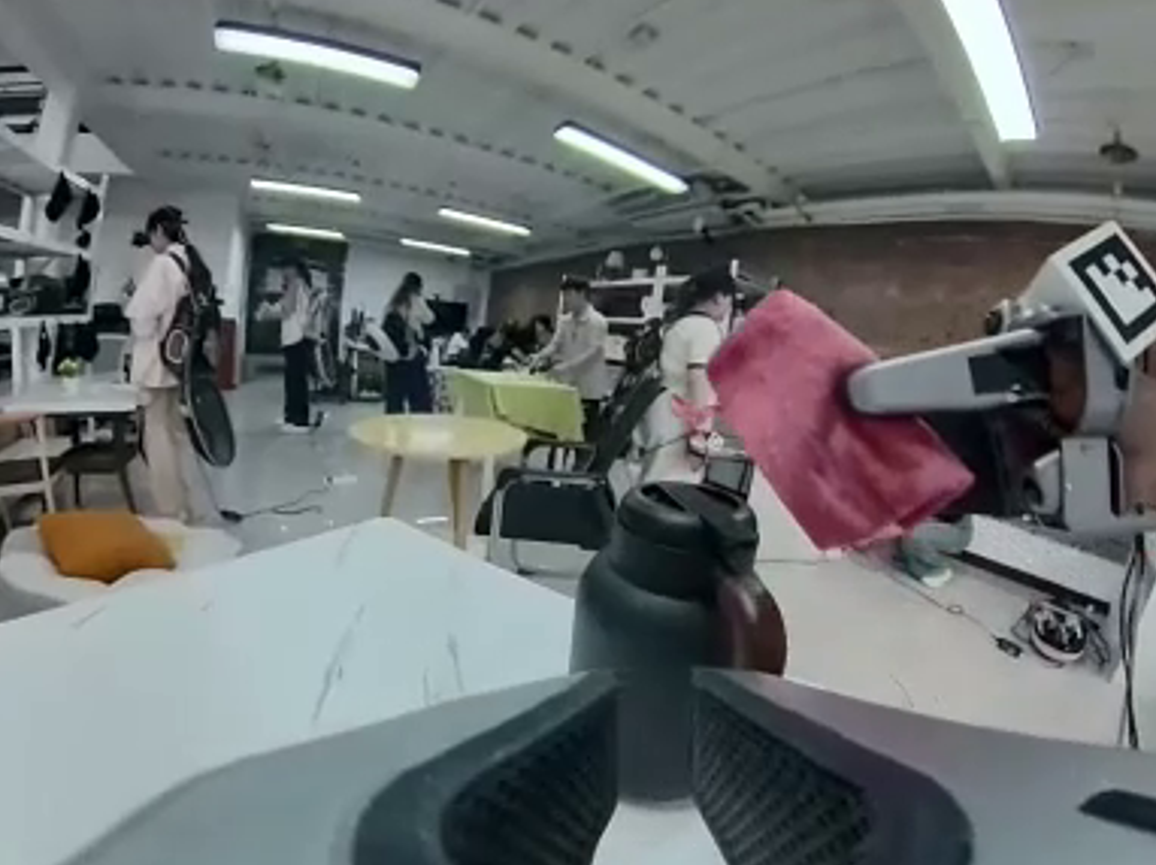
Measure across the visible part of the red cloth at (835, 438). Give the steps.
Actual span ≈ 14.7 cm
Endpoints: (743, 326), (908, 527)
Apparent span = √((908 - 743)² + (527 - 326)²) = 260 px
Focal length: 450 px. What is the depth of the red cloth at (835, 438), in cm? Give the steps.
Depth = focal length × actual span / apparent span = 450 × 14.7 / 260 = 25.4 cm
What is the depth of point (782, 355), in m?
0.249
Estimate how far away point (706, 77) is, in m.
2.427
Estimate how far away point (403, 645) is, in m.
0.405
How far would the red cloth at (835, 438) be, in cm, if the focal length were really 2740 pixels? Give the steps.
Depth = focal length × actual span / apparent span = 2740 × 14.7 / 260 = 154.9 cm
